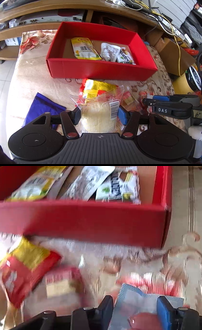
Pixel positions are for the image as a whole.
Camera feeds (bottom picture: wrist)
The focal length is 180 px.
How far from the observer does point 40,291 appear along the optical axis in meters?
0.170

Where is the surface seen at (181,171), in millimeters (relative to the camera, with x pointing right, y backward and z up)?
(125, -251, 127)

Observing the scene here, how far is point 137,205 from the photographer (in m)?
0.142

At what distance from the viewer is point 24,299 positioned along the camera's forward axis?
16.6 cm

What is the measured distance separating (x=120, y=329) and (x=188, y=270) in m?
0.100

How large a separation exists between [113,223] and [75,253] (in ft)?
0.222

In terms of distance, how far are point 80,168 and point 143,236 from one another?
0.203 meters

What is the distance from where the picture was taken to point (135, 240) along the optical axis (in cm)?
18.7

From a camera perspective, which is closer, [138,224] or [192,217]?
[138,224]

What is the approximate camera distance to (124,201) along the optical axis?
0.215m

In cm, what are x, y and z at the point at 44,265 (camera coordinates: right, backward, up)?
(-6.1, -18.7, -1.8)

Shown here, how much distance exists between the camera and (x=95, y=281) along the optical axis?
0.190m

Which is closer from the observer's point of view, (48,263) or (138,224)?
(138,224)

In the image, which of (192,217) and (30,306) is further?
(192,217)

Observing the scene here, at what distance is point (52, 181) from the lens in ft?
0.846

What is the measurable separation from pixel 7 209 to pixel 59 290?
117mm

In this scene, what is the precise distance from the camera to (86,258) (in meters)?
0.206
